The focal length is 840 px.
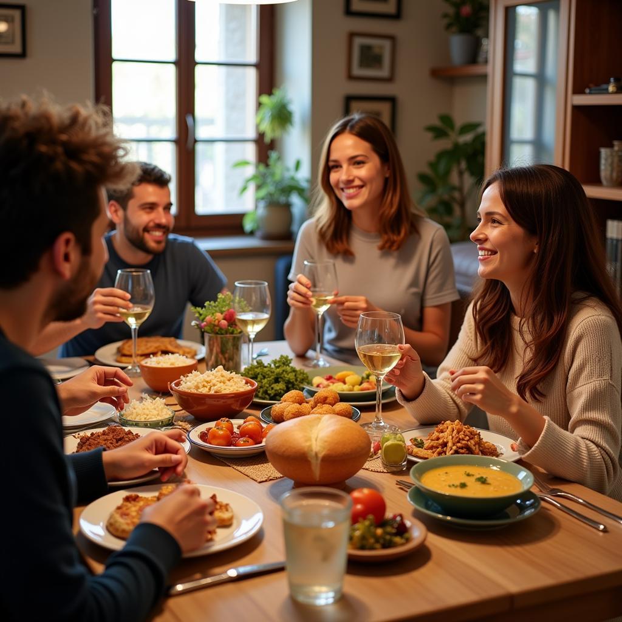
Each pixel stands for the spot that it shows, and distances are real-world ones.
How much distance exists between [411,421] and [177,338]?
61.9 inches

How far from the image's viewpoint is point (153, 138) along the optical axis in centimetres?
464

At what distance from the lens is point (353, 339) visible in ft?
9.51

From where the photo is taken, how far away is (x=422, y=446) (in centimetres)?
168

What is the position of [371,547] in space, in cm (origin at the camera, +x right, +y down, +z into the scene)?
(9, 34, 121)

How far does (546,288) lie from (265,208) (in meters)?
2.98

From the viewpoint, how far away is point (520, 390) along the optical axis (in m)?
1.89

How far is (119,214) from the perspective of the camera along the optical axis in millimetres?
2949

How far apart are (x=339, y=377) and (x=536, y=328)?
1.73ft

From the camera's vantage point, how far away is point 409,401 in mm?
1886

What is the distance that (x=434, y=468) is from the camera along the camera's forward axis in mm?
1480

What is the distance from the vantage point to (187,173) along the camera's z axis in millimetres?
4734

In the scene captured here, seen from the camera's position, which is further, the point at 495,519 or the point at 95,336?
the point at 95,336

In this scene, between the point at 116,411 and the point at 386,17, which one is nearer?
the point at 116,411

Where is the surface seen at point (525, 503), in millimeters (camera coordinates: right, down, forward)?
(361, 324, 1412)

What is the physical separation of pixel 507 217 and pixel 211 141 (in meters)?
3.11

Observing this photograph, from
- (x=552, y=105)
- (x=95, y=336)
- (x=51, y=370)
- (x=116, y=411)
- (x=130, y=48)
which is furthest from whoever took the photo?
(x=130, y=48)

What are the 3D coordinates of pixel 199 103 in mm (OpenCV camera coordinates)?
(-626, -1165, 4715)

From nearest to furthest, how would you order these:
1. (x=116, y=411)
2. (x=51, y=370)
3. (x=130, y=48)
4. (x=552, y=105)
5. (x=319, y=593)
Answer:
1. (x=319, y=593)
2. (x=116, y=411)
3. (x=51, y=370)
4. (x=552, y=105)
5. (x=130, y=48)

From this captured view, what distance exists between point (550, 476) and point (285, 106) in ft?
10.8

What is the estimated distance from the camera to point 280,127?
4.55 m

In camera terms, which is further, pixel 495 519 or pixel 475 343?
pixel 475 343

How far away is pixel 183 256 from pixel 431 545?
2.01 metres
